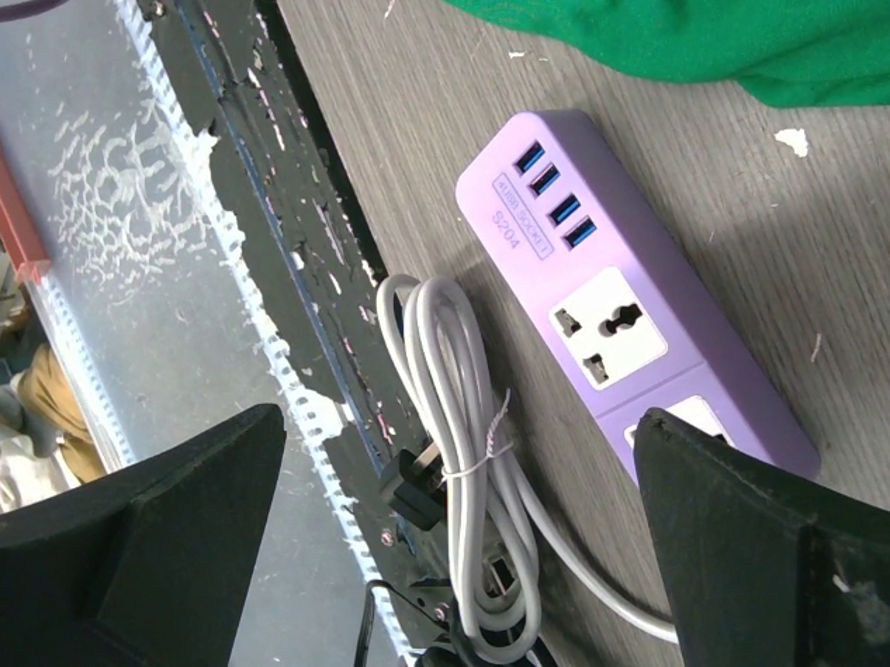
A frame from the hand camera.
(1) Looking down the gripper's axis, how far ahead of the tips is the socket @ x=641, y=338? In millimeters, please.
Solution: 47
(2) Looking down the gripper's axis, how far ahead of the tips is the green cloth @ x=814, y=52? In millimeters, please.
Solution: 70
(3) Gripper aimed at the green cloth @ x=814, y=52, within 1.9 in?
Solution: No
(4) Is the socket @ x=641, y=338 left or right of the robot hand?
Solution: right
